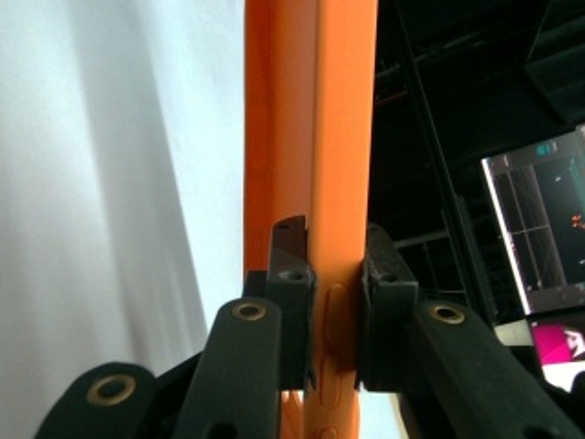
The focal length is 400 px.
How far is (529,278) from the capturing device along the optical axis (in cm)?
133.0

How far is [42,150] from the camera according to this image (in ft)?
0.469

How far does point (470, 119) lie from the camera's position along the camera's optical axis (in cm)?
139.2

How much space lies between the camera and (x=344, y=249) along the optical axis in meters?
0.076

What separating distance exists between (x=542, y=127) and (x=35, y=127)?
4.684ft

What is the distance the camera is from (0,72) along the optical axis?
137mm

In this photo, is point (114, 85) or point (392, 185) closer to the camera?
point (114, 85)

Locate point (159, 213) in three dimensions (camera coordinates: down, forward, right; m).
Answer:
(-0.003, 0.188, -0.063)

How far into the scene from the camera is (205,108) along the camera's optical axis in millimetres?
248

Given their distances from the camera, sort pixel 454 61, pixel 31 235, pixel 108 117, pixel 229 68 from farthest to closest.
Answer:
pixel 454 61 → pixel 229 68 → pixel 108 117 → pixel 31 235

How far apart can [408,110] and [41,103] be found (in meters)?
1.582

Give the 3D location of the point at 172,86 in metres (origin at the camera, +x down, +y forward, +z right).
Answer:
(-0.075, 0.223, -0.068)

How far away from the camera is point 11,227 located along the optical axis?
4.98 inches

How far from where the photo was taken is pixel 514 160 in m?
1.269

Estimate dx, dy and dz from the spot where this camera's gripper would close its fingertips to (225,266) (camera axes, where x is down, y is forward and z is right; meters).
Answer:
(0.018, 0.111, -0.044)

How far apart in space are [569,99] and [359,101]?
177.5 centimetres

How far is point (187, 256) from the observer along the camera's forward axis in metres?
0.197

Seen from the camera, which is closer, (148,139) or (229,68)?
(148,139)

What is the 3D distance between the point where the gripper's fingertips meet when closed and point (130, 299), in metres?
0.090

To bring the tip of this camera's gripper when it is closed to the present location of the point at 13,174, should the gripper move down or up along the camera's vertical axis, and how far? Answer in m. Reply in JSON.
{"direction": "up", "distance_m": 0.024}

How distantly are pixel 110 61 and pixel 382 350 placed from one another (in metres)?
0.181

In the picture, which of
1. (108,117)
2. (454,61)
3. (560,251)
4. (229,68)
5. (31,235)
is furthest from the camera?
(454,61)

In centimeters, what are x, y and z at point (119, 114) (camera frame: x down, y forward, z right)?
(-4.9, 18.2, -8.0)

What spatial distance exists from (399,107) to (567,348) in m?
1.035

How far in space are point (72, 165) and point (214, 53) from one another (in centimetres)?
15.9

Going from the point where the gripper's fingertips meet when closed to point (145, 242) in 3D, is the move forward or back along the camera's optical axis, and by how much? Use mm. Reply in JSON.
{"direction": "forward", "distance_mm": 63}

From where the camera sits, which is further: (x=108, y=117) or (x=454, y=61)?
(x=454, y=61)
